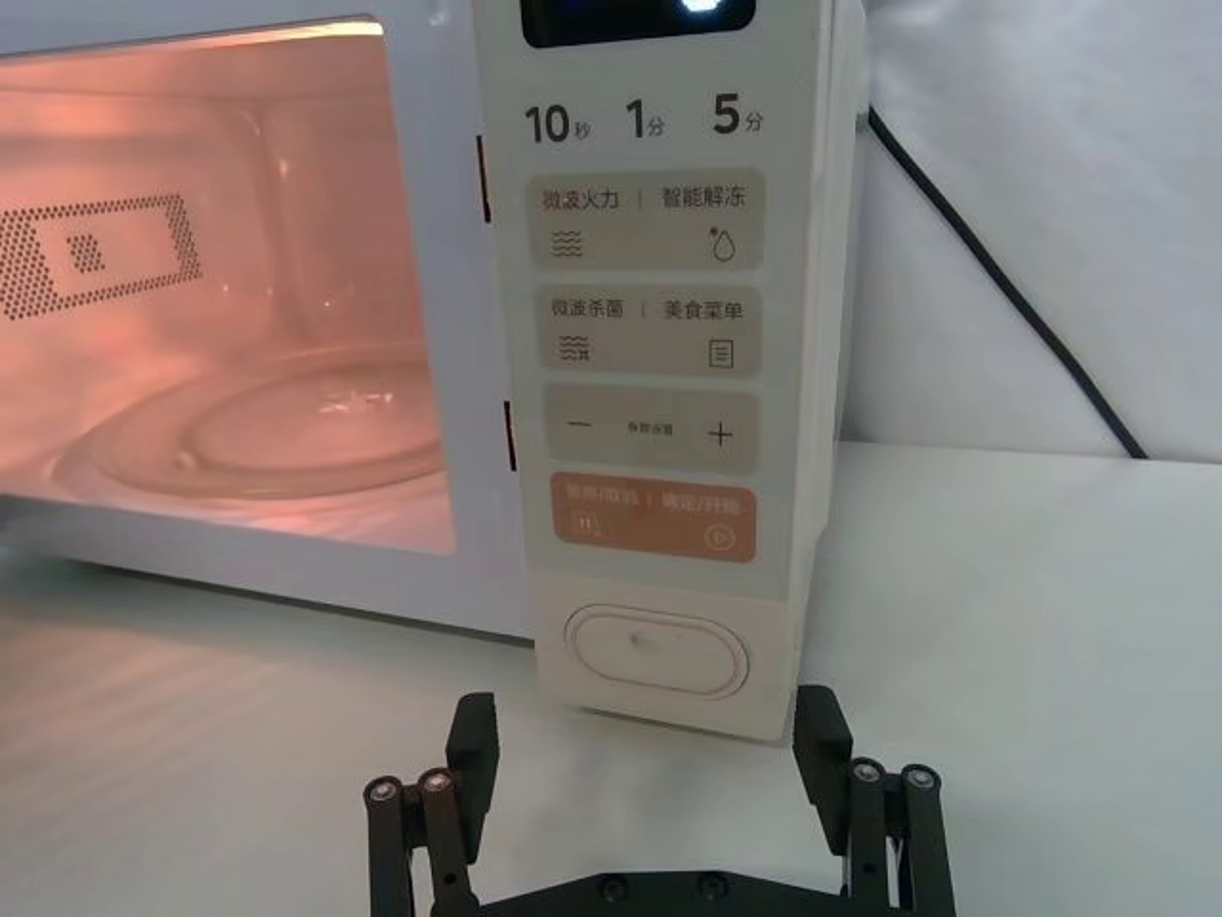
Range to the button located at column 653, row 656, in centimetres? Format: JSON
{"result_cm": 22.6}
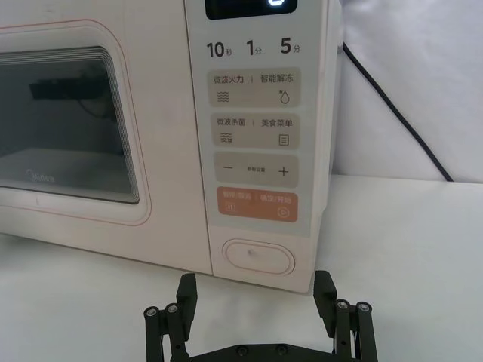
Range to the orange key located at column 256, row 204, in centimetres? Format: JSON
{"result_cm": 20.7}
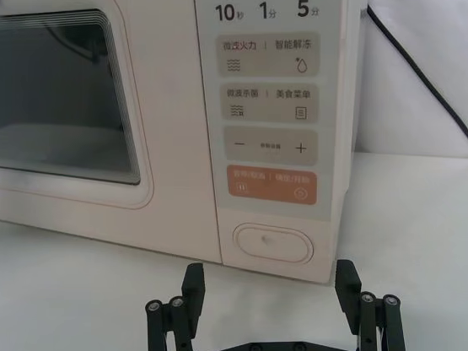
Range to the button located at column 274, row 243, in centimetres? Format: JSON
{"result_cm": 22.6}
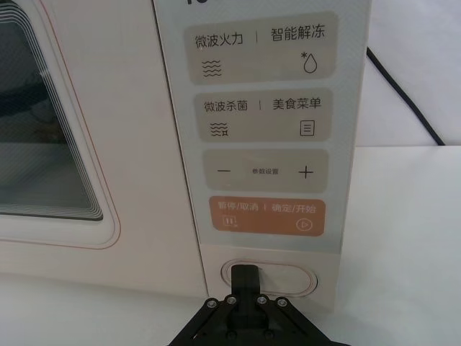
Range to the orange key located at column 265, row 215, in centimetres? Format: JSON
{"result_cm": 14.4}
